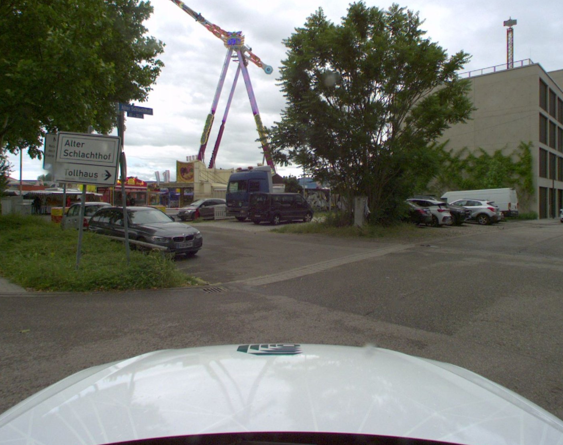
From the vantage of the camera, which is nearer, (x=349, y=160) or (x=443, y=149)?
(x=349, y=160)

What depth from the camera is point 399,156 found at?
50.5 feet

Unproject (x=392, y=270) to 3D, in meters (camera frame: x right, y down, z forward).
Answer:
(2.43, 1.03, 8.72)

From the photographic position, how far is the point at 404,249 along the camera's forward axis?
38.7ft

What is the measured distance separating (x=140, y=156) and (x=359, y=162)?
421 inches

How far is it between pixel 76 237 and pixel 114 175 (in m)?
3.16

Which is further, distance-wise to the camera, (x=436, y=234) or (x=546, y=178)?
(x=546, y=178)

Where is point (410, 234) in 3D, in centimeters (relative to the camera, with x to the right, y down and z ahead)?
(541, 47, 1661)

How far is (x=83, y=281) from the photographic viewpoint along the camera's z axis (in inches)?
282

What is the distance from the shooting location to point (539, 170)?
3666 cm

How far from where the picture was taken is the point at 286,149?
16.7m

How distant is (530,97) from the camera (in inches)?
1448

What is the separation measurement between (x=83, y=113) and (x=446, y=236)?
13.9 meters

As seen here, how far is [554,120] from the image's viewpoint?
137ft

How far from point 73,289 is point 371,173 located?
47.0ft

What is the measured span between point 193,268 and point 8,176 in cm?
2021

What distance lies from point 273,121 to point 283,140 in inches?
35.6

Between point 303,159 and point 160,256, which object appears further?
point 303,159

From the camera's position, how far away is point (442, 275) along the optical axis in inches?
322

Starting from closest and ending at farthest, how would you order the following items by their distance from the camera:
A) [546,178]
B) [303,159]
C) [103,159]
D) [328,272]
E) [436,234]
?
1. [103,159]
2. [328,272]
3. [436,234]
4. [303,159]
5. [546,178]

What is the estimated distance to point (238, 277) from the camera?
839cm

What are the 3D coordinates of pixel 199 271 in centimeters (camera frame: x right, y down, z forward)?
(-190, 111, 895)

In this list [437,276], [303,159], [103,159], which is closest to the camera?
[103,159]
